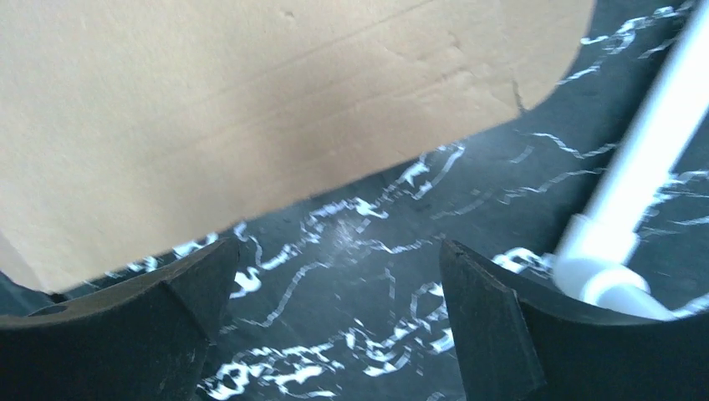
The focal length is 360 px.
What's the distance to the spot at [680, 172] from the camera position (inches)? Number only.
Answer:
8.7
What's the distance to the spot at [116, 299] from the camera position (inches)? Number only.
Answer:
3.2
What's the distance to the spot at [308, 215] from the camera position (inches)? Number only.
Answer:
9.4
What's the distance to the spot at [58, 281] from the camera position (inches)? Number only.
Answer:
7.6
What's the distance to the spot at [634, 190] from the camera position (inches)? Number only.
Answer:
7.9
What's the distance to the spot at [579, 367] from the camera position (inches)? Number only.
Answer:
2.3
